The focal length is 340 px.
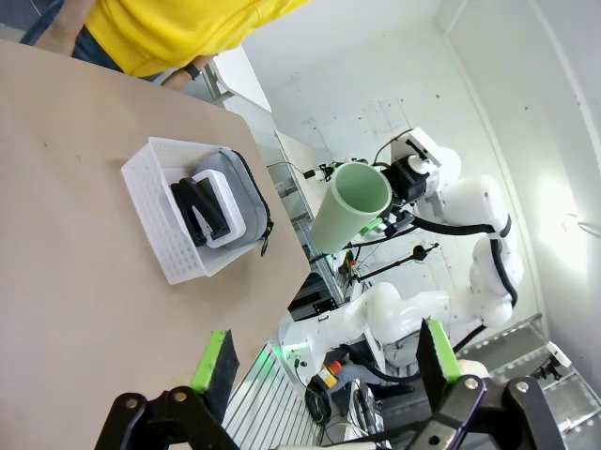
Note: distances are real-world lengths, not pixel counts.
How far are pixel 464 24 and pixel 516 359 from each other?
3.383 metres

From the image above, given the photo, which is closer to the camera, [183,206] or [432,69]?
[183,206]

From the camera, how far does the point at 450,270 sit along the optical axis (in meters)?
3.362

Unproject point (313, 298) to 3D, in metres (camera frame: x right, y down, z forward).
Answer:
(0.090, 0.482, 2.364)

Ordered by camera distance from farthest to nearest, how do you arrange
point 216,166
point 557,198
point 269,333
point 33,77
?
1. point 557,198
2. point 269,333
3. point 216,166
4. point 33,77

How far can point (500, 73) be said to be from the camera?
2.353m

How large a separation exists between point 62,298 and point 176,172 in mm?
362

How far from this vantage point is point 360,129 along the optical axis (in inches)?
132.92

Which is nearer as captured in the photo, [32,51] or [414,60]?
[32,51]

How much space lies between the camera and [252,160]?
1.045 m

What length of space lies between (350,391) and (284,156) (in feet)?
4.604

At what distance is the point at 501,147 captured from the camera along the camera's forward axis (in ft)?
9.705

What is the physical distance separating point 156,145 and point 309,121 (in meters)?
3.203

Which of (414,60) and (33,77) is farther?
(414,60)

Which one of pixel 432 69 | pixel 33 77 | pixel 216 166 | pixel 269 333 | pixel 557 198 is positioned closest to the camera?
pixel 33 77

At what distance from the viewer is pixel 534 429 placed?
0.060 meters

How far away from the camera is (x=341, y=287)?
2.251 meters

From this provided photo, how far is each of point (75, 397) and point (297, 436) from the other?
2.502 feet

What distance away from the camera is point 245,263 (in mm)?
732

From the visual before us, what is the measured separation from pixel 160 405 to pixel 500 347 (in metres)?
4.079

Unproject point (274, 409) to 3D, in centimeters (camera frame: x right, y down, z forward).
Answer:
(-6.8, 47.6, 81.9)

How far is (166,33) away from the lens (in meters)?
0.545

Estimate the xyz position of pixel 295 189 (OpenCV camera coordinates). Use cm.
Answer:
(-3.3, -26.6, 223.1)
